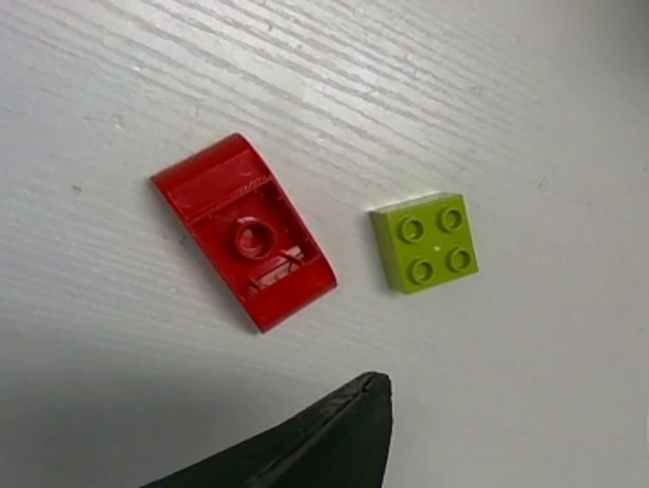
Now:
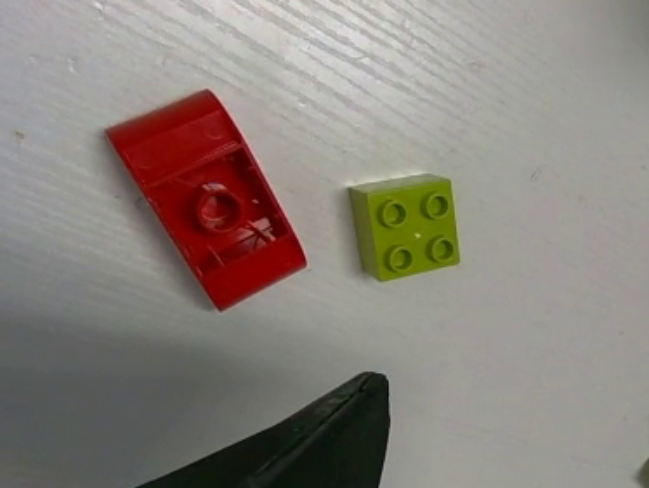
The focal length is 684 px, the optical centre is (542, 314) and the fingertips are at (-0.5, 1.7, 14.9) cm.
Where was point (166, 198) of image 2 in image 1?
[207, 232]
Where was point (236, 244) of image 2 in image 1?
[272, 270]
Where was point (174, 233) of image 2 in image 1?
[217, 264]
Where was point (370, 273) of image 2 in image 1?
[396, 288]
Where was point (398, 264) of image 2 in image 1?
[420, 277]
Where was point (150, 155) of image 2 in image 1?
[190, 195]
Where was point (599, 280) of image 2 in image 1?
[614, 279]
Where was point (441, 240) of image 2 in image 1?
[459, 251]
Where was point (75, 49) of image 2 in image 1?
[120, 109]
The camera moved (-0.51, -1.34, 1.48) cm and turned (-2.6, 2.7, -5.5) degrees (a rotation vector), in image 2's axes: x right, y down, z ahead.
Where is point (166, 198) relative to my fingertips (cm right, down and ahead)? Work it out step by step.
Same point in image 1: (207, 232)
Lens distortion: small
Corrected for the turn = (207, 232) rotated by (2.6, -2.7, 5.5) degrees = (175, 163)
Disparity in y = 163 - 198 = -35 px
Pixels from centre = 163 - 314 = -151 px
Depth = (focal length * move down - pixels from centre * move ahead) / disparity = (684 * (-1.34) - (-151) * 1.48) / (-35) = (-916.56 - (-223.48)) / (-35) = -693.08 / (-35) = 19.8 cm
Right of the camera = (x - centre x) * depth / focal length = (166 - 542) * 19.8 / 684 = -10.9 cm
Down from the camera = (y - centre y) * depth / focal length = (198 - 314) * 19.8 / 684 = -3.4 cm
From the fingertips = (right, down, depth) - fingertips = (-10.9, -3.4, 19.8) - (-0.5, 1.7, 14.9) = (-10.4, -5.1, 4.9) cm
Between the fingers? no
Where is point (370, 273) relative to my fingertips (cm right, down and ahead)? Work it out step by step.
Same point in image 1: (396, 288)
Lens distortion: small
Corrected for the turn = (396, 288) rotated by (2.6, -2.7, 5.5) degrees = (366, 241)
Disparity in y = 241 - 273 = -32 px
Pixels from centre = 241 - 314 = -73 px
Depth = (focal length * move down - pixels from centre * move ahead) / disparity = (684 * (-1.34) - (-73) * 1.48) / (-32) = (-916.56 - (-108.04)) / (-32) = -808.52 / (-32) = 25.3 cm
Right of the camera = (x - centre x) * depth / focal length = (370 - 542) * 25.3 / 684 = -6.4 cm
Down from the camera = (y - centre y) * depth / focal length = (273 - 314) * 25.3 / 684 = -1.5 cm
From the fingertips = (right, down, depth) - fingertips = (-6.4, -1.5, 25.3) - (-0.5, 1.7, 14.9) = (-5.9, -3.2, 10.4) cm
Between the fingers? no
